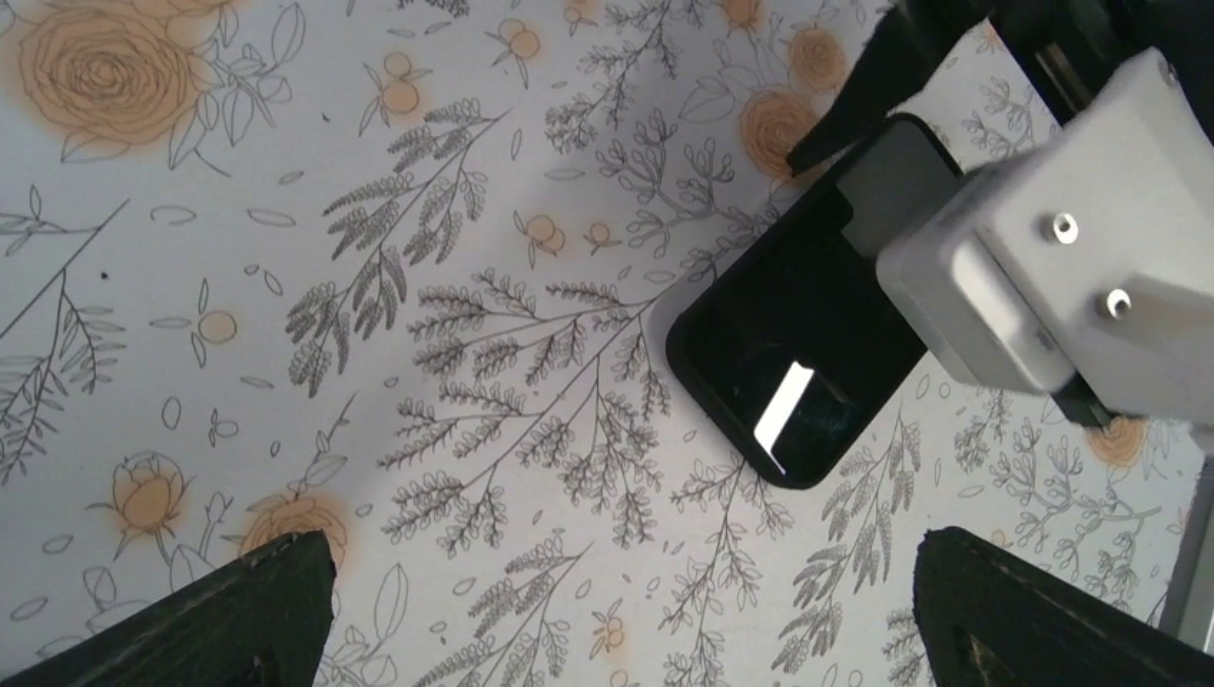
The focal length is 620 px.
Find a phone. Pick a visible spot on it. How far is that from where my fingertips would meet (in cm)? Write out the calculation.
Where the fingertips would meet: pixel (621, 566), depth ≈ 9.5 cm
Phone: pixel (795, 347), depth ≈ 22.0 cm
Forward = object depth - fingertip depth = 22.0 - 9.5 = 12.5 cm
Right of the fingertips ≈ 6.4 cm
Down from the fingertips ≈ -3.3 cm
Distance = √(forward² + right² + down²) = √(12.5² + 6.4² + (-3.3)²) = 14.4 cm
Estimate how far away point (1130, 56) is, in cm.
14.2
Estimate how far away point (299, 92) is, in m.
0.187
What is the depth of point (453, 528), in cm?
18.5
